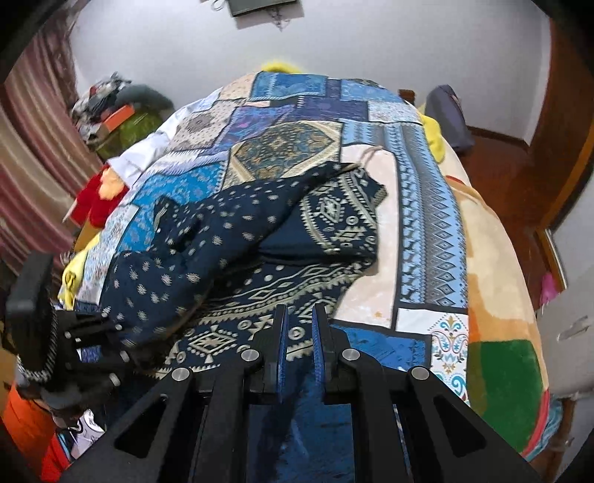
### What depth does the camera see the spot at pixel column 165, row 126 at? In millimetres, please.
708 mm

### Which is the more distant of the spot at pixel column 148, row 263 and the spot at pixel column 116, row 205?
the spot at pixel column 116, row 205

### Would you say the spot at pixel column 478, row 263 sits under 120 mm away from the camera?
nope

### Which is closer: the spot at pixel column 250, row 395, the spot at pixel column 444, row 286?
the spot at pixel column 250, row 395

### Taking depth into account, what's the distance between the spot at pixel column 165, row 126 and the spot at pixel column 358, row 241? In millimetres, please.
915 mm

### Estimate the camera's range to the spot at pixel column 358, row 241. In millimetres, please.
228 mm

